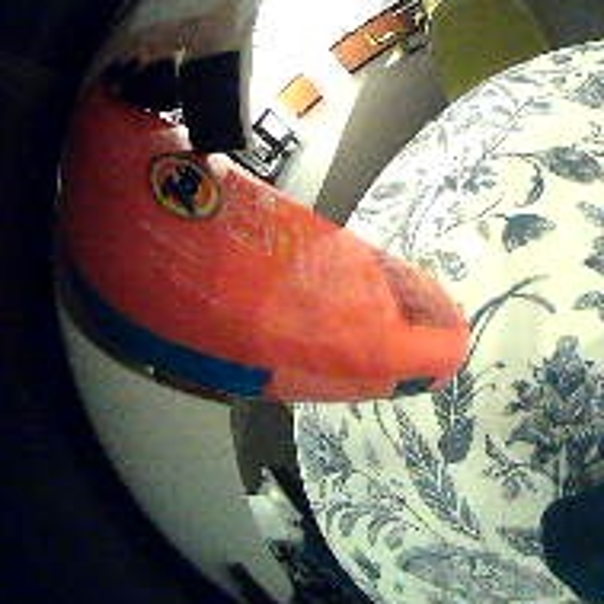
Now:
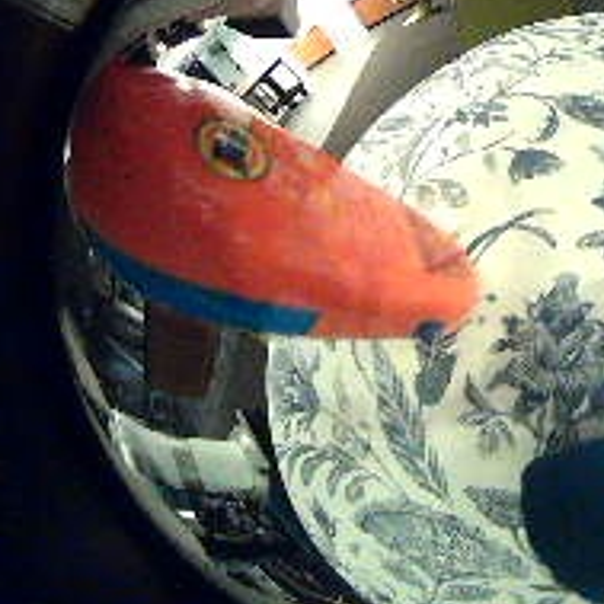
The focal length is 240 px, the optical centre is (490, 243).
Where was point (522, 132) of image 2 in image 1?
[511, 197]
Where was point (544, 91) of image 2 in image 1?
[527, 148]
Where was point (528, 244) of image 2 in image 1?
[529, 312]
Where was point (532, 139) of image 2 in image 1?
[520, 203]
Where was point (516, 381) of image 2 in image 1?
[530, 437]
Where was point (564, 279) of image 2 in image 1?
[564, 342]
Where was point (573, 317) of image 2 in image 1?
[576, 376]
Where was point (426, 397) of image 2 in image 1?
[452, 456]
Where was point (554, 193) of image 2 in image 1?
[548, 257]
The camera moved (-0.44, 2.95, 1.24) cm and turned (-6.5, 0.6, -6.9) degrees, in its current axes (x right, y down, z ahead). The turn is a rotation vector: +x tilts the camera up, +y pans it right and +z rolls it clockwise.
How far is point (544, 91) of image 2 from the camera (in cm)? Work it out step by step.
In image 1: (527, 148)
Lens distortion: too large to triangulate
Depth by eye ≈ 19.5 cm
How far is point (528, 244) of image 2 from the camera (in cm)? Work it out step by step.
In image 1: (529, 312)
Lens distortion: small
Without the rotation = (529, 312) rotated by (6.5, -0.6, 6.9) degrees = (519, 287)
Shift in y = 287 - 244 = 43 px
Pixels from centre = 287 - 243 = 44 px
Depth = (focal length * move down - pixels from centre * move ahead) / shift = (240 * 2.95 - 44 * 1.24) / 43 = (708 - 54.56) / 43 = 653.44 / 43 = 15.2 cm
